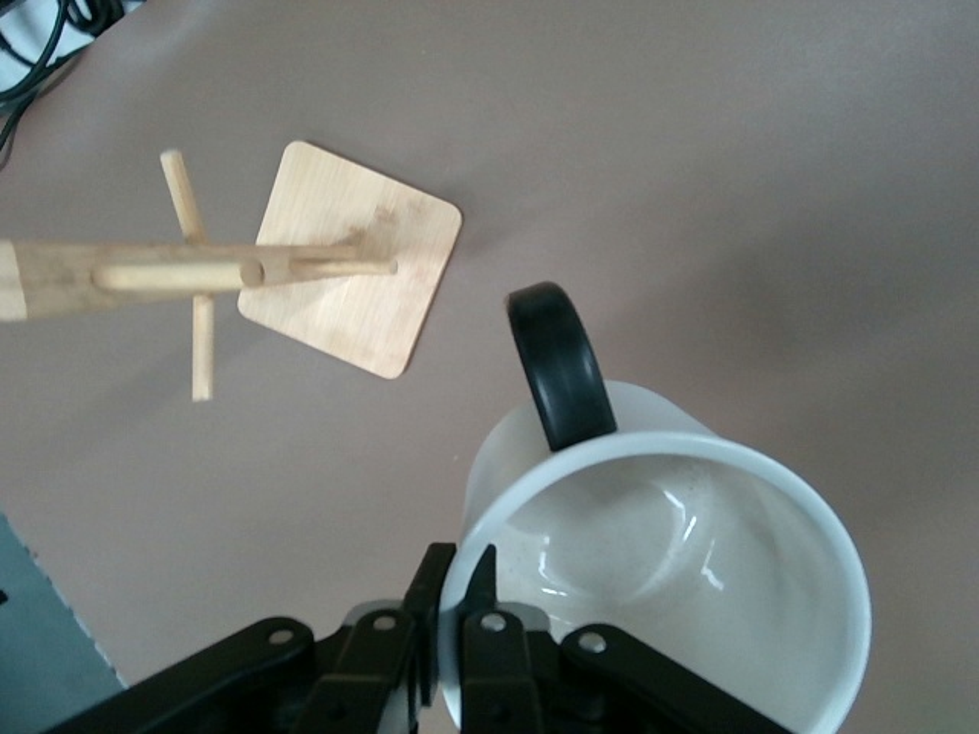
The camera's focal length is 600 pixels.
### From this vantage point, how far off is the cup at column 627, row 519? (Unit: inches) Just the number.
8.3

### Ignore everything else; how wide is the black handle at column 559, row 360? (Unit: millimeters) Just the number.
15

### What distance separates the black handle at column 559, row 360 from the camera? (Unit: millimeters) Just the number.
132

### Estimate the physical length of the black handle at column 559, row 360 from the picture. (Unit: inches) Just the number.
1.5

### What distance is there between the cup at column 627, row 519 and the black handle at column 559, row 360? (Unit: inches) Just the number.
4.0

